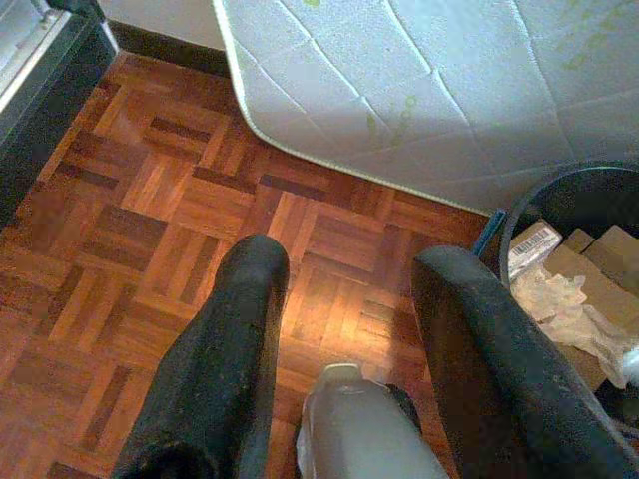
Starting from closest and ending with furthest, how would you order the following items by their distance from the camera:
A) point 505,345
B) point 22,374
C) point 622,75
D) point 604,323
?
1. point 505,345
2. point 622,75
3. point 604,323
4. point 22,374

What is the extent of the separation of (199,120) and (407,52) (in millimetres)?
486

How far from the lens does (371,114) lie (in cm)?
57.4

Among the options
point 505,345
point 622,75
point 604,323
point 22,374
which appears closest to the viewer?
point 505,345

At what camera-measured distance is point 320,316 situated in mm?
672

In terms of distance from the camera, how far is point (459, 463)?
7.4cm

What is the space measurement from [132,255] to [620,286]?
743 millimetres

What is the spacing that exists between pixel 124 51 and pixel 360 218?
0.63m

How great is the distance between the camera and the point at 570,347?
48.1cm

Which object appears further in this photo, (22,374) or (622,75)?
(22,374)

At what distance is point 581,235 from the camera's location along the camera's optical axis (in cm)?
54.3

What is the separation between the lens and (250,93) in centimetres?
63.6

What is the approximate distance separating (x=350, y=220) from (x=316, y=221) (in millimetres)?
63

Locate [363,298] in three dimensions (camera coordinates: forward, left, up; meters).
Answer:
(0.679, -0.064, -0.097)

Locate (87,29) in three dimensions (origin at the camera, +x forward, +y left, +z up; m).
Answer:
(0.765, 0.461, 0.409)

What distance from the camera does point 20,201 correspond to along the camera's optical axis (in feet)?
2.43

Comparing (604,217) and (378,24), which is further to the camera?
(604,217)

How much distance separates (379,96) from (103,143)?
1.864 feet

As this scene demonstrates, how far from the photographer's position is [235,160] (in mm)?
767

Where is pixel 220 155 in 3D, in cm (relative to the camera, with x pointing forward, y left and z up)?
(77.2, 20.3, 16.5)

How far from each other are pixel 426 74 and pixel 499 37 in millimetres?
92

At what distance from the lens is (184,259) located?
2.315ft
